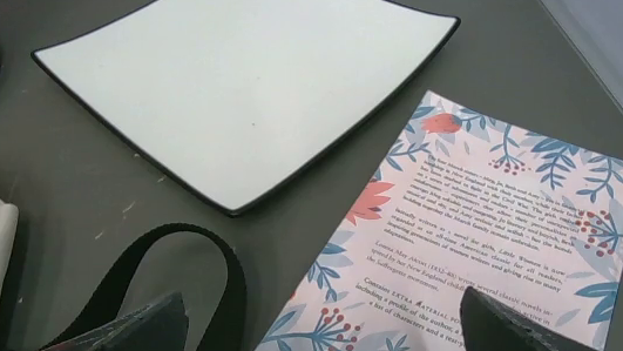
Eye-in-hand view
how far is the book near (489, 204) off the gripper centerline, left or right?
0.082 m to the right
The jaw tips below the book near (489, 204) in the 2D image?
yes
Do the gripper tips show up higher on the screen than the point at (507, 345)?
yes
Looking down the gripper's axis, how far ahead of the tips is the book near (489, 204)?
0.085 m
